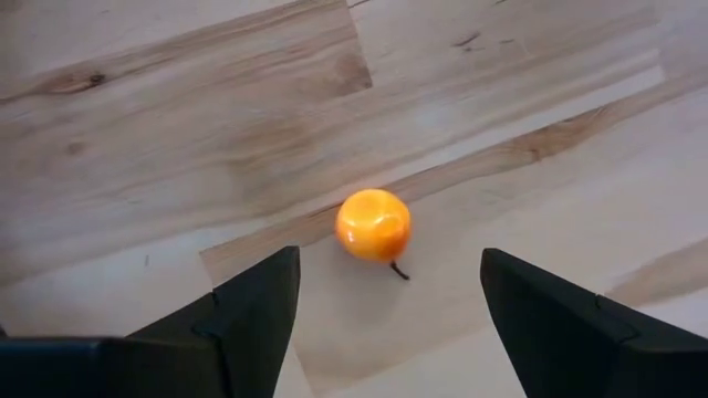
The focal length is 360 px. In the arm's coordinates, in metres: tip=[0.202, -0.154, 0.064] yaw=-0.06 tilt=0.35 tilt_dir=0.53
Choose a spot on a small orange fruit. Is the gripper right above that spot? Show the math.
Small orange fruit: at (372, 227)
Going straight down, the gripper lands at: (356, 236)
Gap right in the picture ≈ 0.007 m
Gap up in the picture ≈ 0.003 m
Picture right, in the arm's axes = (cos(yaw), sin(yaw)) = (cos(-0.06), sin(-0.06)) = (0.998, -0.060)
Picture up, in the arm's axes = (-sin(yaw), cos(yaw)) = (0.060, 0.998)
Move = gap right * picture right + gap up * picture up = 0.007 * (0.998, -0.060) + 0.003 * (0.060, 0.998) = (0.007, 0.003) m
New position = tip + move = (0.202, -0.154) + (0.007, 0.003) = (0.209, -0.151) m
Distance to move = sqrt(0.007^2 + 0.003^2) = 0.008 m
Lined up (within 0.02 m)? 0.008 < 0.02, so yes
